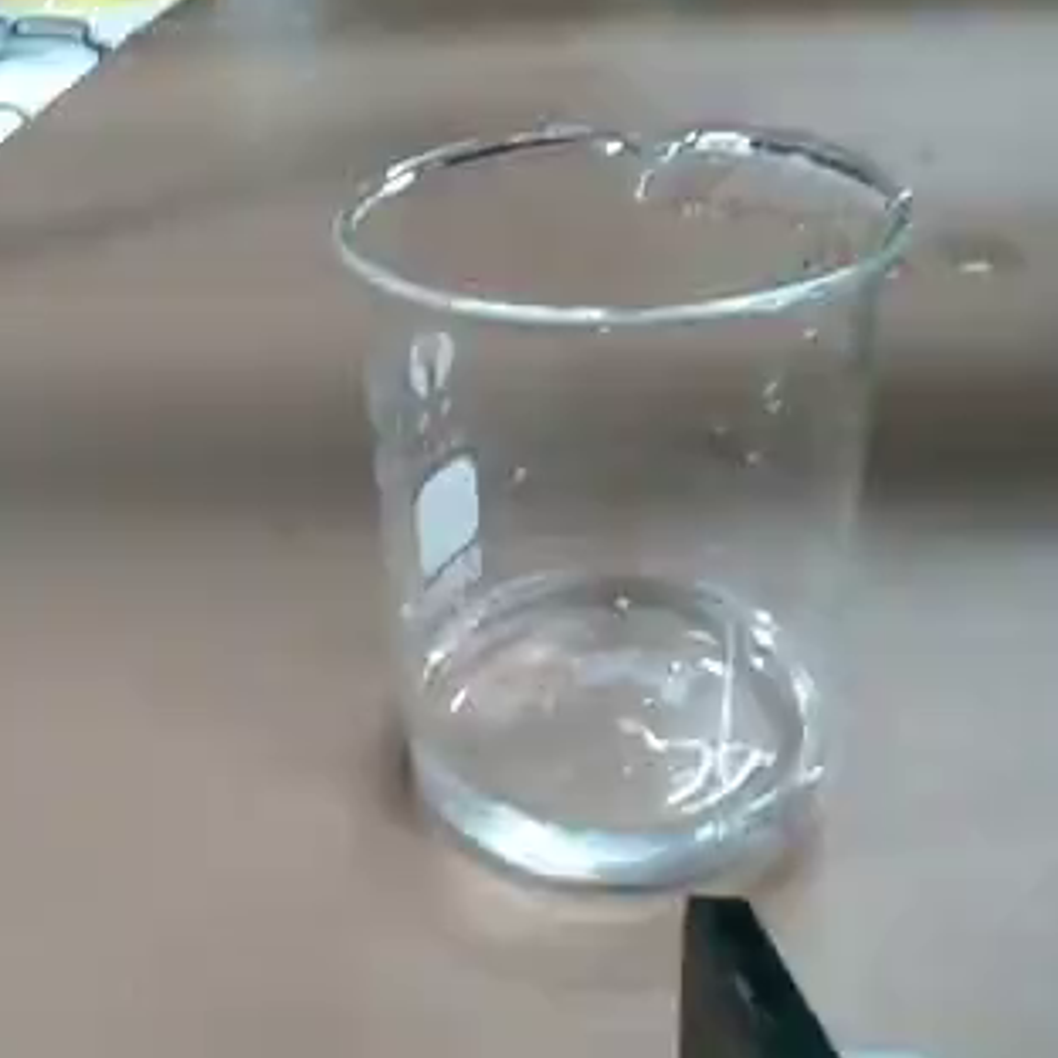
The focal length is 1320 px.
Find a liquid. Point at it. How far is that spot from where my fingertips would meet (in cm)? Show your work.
Where the fingertips would meet: at (306, 913), depth ≈ 15.6 cm
Liquid: at (615, 723), depth ≈ 25.1 cm
Forward = object depth − fingertip depth = 25.1 − 15.6 = 9.5 cm
Right of the fingertips ≈ 5.4 cm
Down from the fingertips ≈ -0.5 cm
Distance = √(forward² + right² + down²) = √(9.5² + 5.4² + (-0.5)²) = 10.9 cm
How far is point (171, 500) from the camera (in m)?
0.39
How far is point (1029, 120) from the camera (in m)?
0.61
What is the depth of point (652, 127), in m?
0.65
